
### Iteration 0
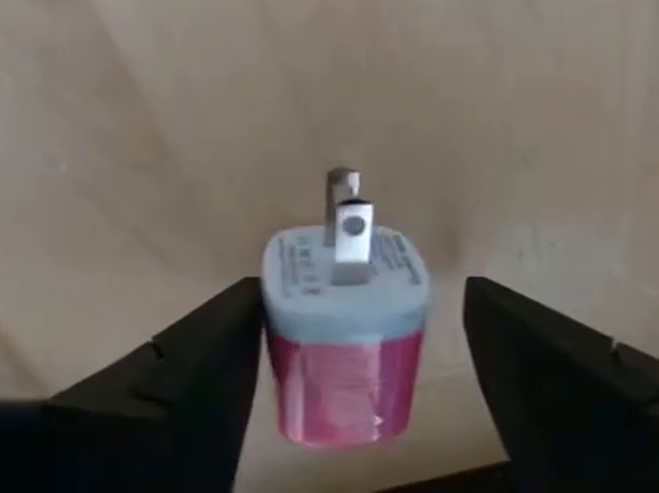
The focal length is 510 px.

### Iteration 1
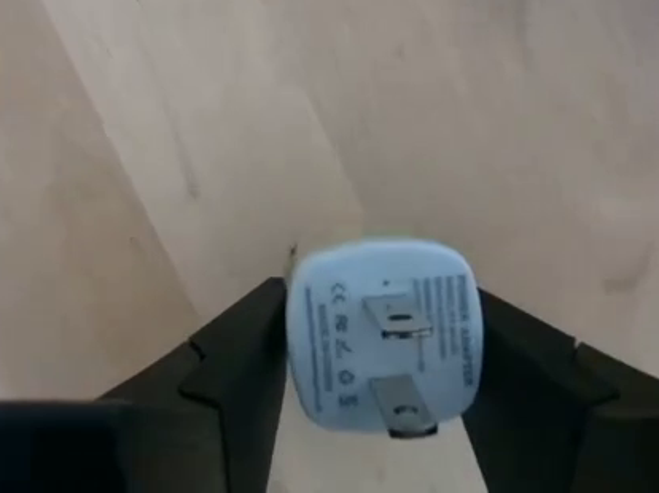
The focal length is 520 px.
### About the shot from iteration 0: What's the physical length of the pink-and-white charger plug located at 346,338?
About 5.4 cm

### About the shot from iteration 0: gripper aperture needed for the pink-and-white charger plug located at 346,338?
About 3.0 cm

